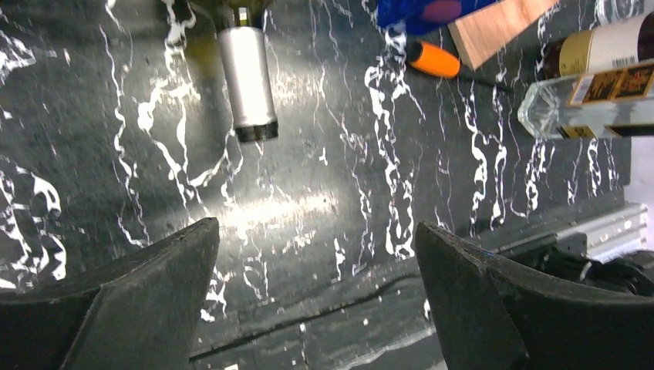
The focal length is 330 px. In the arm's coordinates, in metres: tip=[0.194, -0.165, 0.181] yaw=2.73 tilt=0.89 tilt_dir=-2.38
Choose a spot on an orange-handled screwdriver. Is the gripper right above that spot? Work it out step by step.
Orange-handled screwdriver: at (429, 59)
Spot straight below the gripper: (236, 193)
Error right in the picture ≈ 0.194 m
Error up in the picture ≈ 0.136 m
Picture right, in the arm's axes = (cos(yaw), sin(yaw)) = (cos(2.73), sin(2.73)) = (-0.916, 0.400)
Picture up, in the arm's axes = (-sin(yaw), cos(yaw)) = (-0.400, -0.916)
Move = error right · picture right + error up · picture up = 0.194 · (-0.916, 0.400) + 0.136 · (-0.400, -0.916) = (-0.232, -0.047) m
New position = tip + move = (0.194, -0.165) + (-0.232, -0.047) = (-0.038, -0.212) m
Distance to move = √((-0.232)² + (-0.047)²) = 0.237 m
Lined up (within 0.02 m)? 0.237 ≥ 0.02, so no
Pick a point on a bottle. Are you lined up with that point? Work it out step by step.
Bottle: at (595, 105)
Spot straight below the gripper: (236, 193)
Error right in the picture ≈ 0.375 m
Error up in the picture ≈ 0.093 m
Picture right, in the arm's axes = (cos(yaw), sin(yaw)) = (cos(2.73), sin(2.73)) = (-0.916, 0.400)
Picture up, in the arm's axes = (-sin(yaw), cos(yaw)) = (-0.400, -0.916)
Move = error right · picture right + error up · picture up = 0.375 · (-0.916, 0.400) + 0.093 · (-0.400, -0.916) = (-0.381, 0.065) m
New position = tip + move = (0.194, -0.165) + (-0.381, 0.065) = (-0.187, -0.100) m
Distance to move = √((-0.381)² + 0.065²) = 0.387 m
Lined up (within 0.02 m)? 0.387 ≥ 0.02, so no
